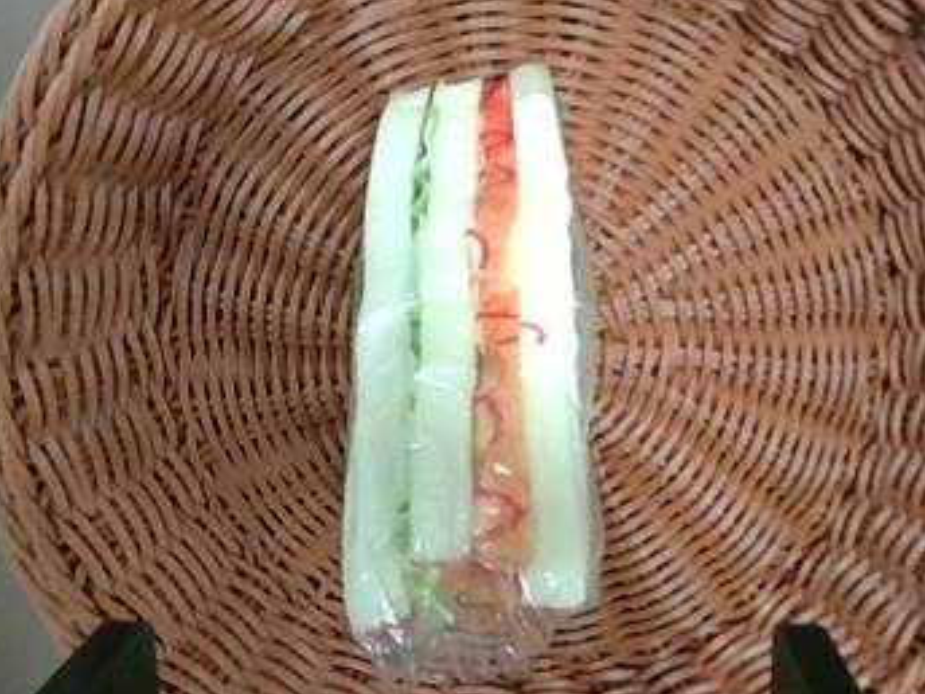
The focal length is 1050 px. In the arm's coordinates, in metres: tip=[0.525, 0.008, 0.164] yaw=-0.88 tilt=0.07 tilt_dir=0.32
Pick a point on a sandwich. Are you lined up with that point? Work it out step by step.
Sandwich: pixel (469, 386)
Going straight down, the gripper lands at: (481, 558)
Error right in the picture ≈ -0.002 m
Error up in the picture ≈ 0.029 m
Picture right, in the arm's axes = (cos(yaw), sin(yaw)) = (cos(-0.88), sin(-0.88)) = (0.637, -0.771)
Picture up, in the arm's axes = (-sin(yaw), cos(yaw)) = (0.771, 0.637)
Move = error right × picture right + error up × picture up = -0.002 × (0.637, -0.771) + 0.029 × (0.771, 0.637) = (0.021, 0.020) m
Target = tip + move = (0.525, 0.008) + (0.021, 0.020) = (0.546, 0.028) m
Length of the move = √(0.021² + 0.020²) = 0.029 m
Lined up (within 0.02 m)? 0.029 ≥ 0.02, so no
